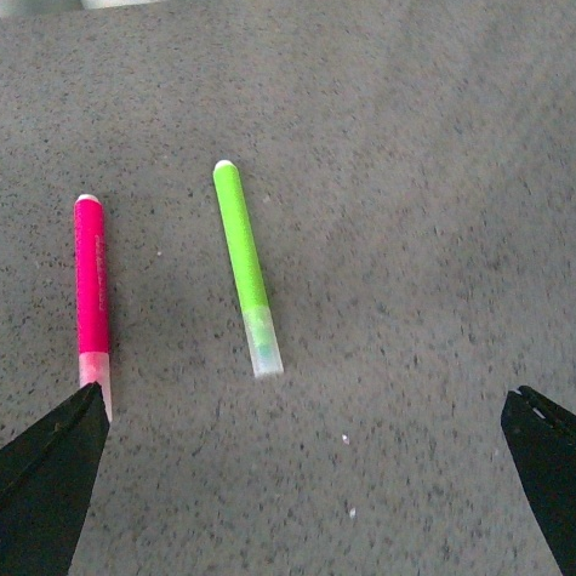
the pink pen at (x=91, y=285) left or right of hand = left
fingertip advance needed to reach the pink pen at (x=91, y=285) (centimetres) = 14.9
